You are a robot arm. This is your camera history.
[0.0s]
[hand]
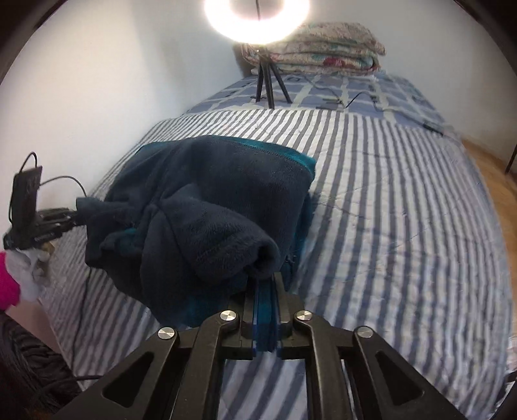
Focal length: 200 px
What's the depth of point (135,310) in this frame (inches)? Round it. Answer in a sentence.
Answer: I'd say 8 in.
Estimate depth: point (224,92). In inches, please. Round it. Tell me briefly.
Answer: Estimated at 30 in.
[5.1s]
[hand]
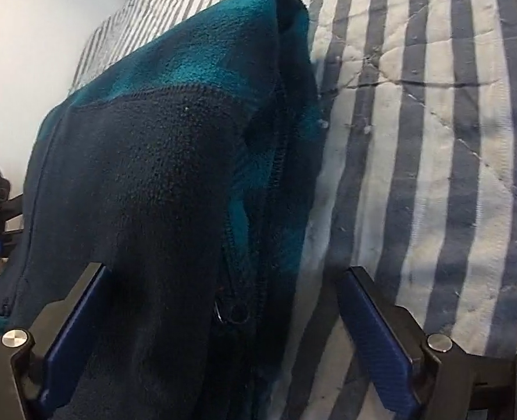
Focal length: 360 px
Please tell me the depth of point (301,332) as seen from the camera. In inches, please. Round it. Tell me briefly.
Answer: Maybe 5 in.
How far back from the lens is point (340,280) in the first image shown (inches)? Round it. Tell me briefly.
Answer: 7 in.
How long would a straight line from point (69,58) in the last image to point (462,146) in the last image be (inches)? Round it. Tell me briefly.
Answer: Looks like 28 in.
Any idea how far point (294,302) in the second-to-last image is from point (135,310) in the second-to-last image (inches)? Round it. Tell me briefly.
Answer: Estimated: 8 in.
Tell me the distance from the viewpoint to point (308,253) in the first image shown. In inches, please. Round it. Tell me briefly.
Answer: 8 in from the camera.
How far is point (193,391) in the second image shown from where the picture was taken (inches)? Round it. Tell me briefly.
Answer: About 4 in.
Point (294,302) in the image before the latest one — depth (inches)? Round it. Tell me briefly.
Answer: Looks like 3 in.
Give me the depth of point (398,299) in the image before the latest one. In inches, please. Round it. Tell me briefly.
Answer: Around 6 in.
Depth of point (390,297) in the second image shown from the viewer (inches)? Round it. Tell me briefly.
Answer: Estimated at 4 in.
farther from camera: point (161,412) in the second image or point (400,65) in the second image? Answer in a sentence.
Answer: The more distant is point (400,65) in the second image.
